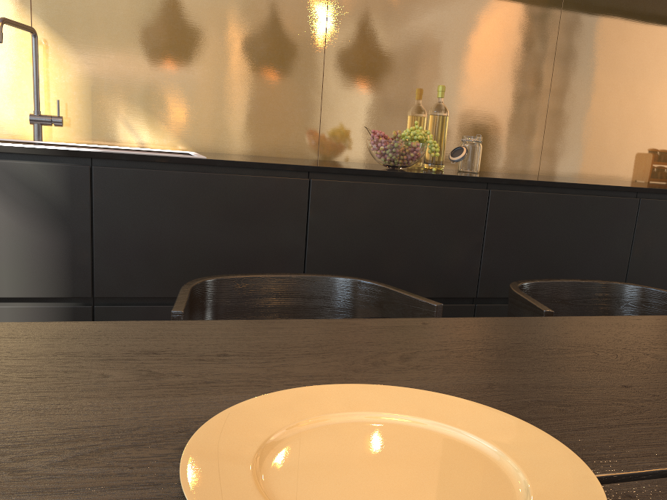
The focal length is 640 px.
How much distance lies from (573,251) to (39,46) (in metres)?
2.05

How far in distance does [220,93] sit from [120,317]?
1060 mm

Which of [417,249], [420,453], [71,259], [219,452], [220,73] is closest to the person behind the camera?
[219,452]

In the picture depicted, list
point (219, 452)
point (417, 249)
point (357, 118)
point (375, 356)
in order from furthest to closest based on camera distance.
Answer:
point (357, 118), point (417, 249), point (375, 356), point (219, 452)

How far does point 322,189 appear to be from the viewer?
202 cm

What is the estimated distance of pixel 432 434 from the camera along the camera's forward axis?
25.1 inches

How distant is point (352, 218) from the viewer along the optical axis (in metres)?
2.07

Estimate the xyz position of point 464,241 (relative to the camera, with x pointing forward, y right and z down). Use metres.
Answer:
(2.19, 0.45, -0.03)

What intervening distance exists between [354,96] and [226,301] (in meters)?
1.58

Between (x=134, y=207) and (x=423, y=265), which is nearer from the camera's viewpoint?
(x=134, y=207)

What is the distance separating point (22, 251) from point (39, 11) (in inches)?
39.9

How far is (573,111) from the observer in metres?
3.02

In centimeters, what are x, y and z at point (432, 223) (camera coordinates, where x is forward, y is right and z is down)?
(215, 33, -9)

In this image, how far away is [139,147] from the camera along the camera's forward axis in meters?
2.52

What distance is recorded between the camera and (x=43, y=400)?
66 centimetres

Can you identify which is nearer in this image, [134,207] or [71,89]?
[134,207]

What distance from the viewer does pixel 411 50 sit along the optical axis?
275cm

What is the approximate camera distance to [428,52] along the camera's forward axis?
278 centimetres

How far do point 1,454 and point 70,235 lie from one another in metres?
1.39

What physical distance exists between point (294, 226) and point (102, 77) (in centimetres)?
102

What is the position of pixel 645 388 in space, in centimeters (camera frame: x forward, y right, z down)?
(82, 41, 18)

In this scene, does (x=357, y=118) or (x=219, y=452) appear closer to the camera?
(x=219, y=452)

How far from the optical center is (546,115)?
299 centimetres
